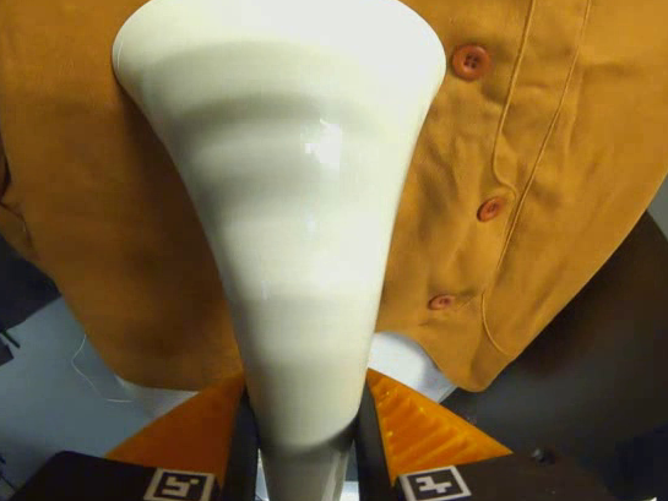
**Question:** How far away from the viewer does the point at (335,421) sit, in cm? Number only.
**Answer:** 11.4

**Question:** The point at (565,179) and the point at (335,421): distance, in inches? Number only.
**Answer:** 6.3

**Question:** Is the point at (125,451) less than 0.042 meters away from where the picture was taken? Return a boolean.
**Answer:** false

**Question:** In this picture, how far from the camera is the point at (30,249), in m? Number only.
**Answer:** 0.195

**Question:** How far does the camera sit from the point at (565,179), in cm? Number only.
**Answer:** 17.1

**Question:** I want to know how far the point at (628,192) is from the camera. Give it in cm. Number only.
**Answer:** 17.9

